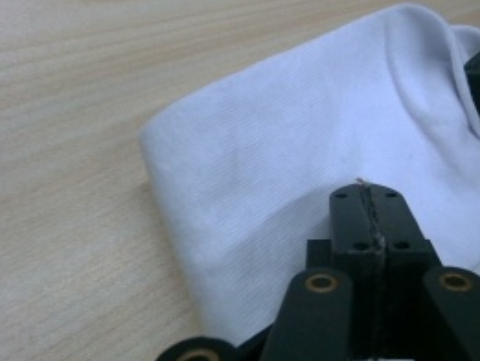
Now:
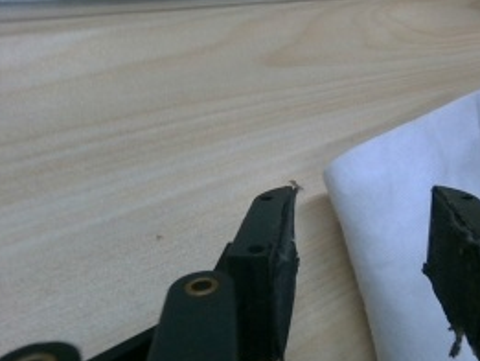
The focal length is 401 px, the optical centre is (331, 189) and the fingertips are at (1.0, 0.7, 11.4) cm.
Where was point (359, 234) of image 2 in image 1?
[181, 228]
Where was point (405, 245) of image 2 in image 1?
[256, 242]
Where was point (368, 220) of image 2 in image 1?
[195, 206]
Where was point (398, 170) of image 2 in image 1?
[249, 130]
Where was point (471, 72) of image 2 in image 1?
out of view
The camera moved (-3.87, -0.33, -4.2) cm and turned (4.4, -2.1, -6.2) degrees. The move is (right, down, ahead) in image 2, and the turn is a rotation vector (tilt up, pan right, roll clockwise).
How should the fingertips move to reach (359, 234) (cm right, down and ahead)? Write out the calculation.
In image 1: (181, 228)
Lens distortion: small
Without the rotation = (181, 228) rotated by (-4.4, 2.1, 6.2) degrees = (191, 243)
Parallax in x = 191 - 359 = -168 px
Pixels from centre = 191 - 331 = -140 px
Depth = (focal length · move right - pixels from centre · move ahead) / parallax = (401 · (-3.87) - (-140) · (-4.2)) / (-168) = (-1551.87 - 588) / (-168) = -2139.87 / (-168) = 12.7 cm
Right of the camera = (x - centre x) · depth / focal length = (359 - 331) · 12.7 / 401 = 0.9 cm
Down from the camera = (y - centre y) · depth / focal length = (234 - 189) · 12.7 / 401 = 1.4 cm
From the fingertips = (right, down, depth) - fingertips = (0.9, 1.4, 12.7) - (1.0, 0.7, 11.4) = (-0.1, 0.7, 1.3) cm
Between the fingers? maybe
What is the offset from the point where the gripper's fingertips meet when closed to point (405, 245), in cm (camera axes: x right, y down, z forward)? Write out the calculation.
In image 1: (256, 242)
Lens distortion: small
Without the rotation = (256, 242) rotated by (-4.4, 2.1, 6.2) degrees = (263, 265)
Parallax in x = 263 - 405 = -142 px
Pixels from centre = 263 - 331 = -68 px
Depth = (focal length · move right - pixels from centre · move ahead) / parallax = (401 · (-3.87) - (-68) · (-4.2)) / (-142) = (-1551.87 - 285.6) / (-142) = -1837.47 / (-142) = 12.9 cm
Right of the camera = (x - centre x) · depth / focal length = (405 - 331) · 12.9 / 401 = 2.4 cm
Down from the camera = (y - centre y) · depth / focal length = (245 - 189) · 12.9 / 401 = 1.8 cm
From the fingertips = (right, down, depth) - fingertips = (2.4, 1.8, 12.9) - (1.0, 0.7, 11.4) = (1.4, 1.1, 1.5) cm
Between the fingers? maybe
